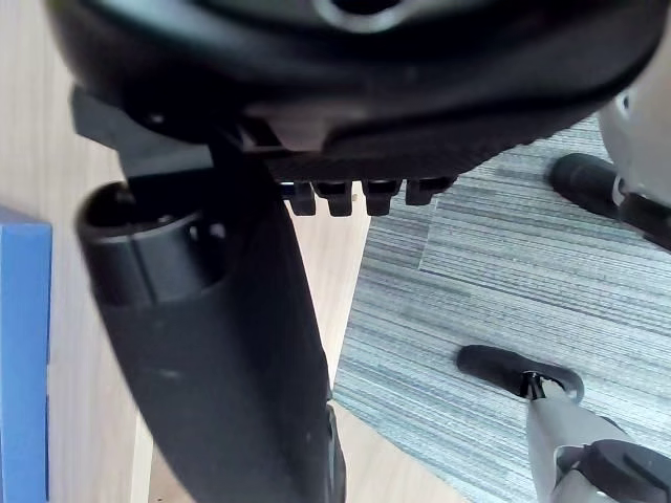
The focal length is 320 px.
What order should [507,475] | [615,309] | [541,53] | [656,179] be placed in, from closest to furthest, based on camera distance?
[541,53], [656,179], [615,309], [507,475]

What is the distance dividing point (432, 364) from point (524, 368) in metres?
0.157

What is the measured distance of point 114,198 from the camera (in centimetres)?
5.0

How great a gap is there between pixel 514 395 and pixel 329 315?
365mm

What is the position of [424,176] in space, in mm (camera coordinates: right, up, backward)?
(21, 21, -82)

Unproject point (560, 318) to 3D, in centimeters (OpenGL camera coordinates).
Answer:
(36.7, -10.4, -53.0)

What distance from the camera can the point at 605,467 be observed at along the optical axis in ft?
0.790

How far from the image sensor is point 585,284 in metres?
0.512

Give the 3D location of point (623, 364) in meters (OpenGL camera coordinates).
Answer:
(0.450, -0.173, -0.500)

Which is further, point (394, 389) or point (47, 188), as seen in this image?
point (394, 389)

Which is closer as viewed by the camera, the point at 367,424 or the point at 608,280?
the point at 608,280

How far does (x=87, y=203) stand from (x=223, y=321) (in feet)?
0.092

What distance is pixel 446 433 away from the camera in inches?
24.22

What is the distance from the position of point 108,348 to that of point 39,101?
0.696ft

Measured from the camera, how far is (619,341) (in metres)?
0.500

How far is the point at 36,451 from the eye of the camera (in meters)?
0.293

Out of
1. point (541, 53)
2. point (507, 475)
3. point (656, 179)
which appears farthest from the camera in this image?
point (507, 475)

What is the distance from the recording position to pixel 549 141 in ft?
1.689

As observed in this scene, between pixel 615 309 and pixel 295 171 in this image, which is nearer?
pixel 295 171

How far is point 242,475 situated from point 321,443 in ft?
0.068

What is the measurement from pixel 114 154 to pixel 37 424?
0.270 metres

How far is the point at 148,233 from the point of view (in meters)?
0.043

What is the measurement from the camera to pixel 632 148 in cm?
24.2
